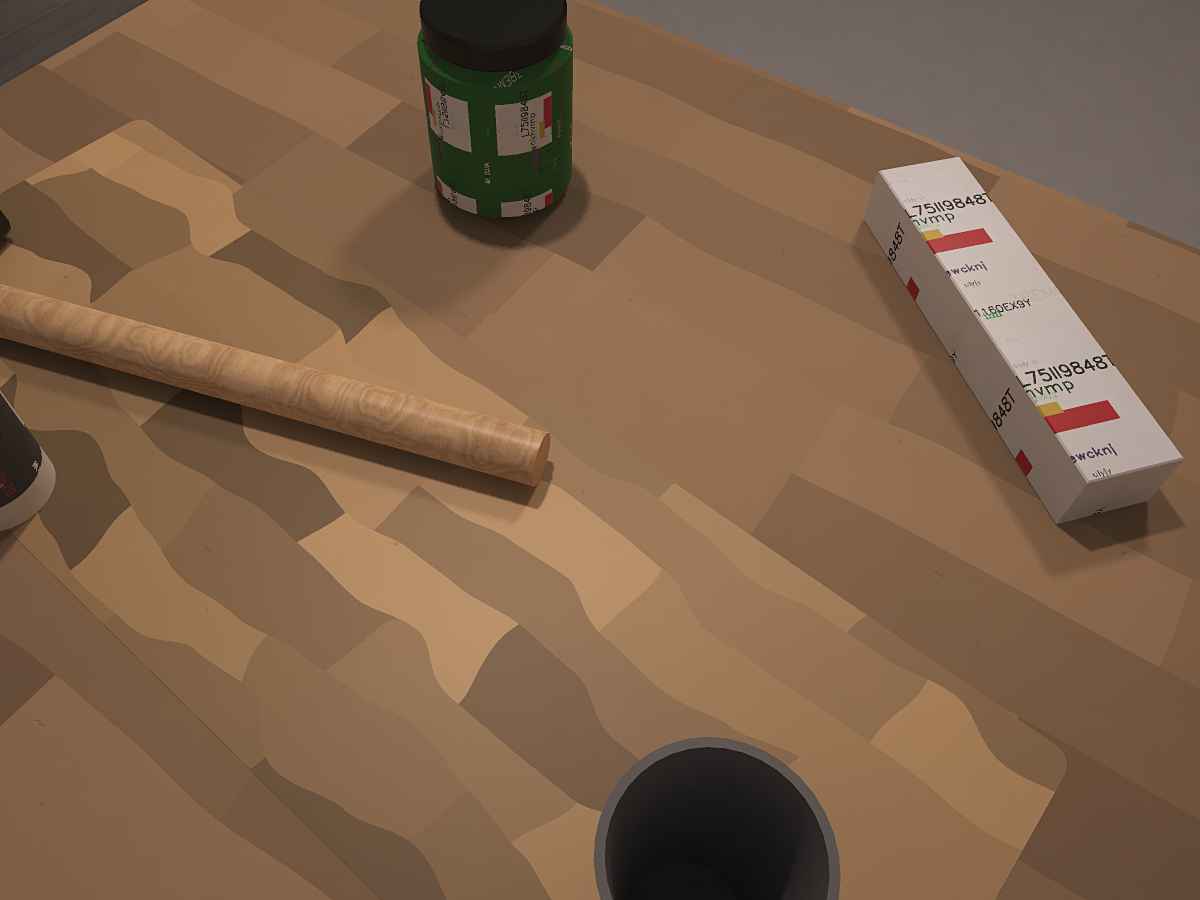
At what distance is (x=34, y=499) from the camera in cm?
44.0

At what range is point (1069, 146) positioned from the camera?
1895 mm

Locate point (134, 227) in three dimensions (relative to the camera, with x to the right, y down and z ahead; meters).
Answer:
(-0.250, -0.119, 0.547)

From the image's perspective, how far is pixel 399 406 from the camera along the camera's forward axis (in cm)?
45.2

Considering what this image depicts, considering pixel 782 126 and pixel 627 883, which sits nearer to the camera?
pixel 627 883

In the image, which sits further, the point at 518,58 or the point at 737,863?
the point at 518,58

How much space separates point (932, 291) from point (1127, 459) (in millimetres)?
129

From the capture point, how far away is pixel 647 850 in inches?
13.55

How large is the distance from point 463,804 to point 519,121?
32.0cm

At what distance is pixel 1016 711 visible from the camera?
0.406 m

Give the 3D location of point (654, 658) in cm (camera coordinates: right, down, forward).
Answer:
(2.2, 8.5, 41.4)

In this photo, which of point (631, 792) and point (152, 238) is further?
point (152, 238)

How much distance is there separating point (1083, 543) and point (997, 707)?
0.310 feet

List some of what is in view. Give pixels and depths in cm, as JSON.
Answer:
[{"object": "box", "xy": [1018, 343], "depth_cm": 47.3}]

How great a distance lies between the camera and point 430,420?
0.448m

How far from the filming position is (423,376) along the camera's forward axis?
0.495m

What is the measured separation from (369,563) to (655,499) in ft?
0.420

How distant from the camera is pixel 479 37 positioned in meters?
0.476
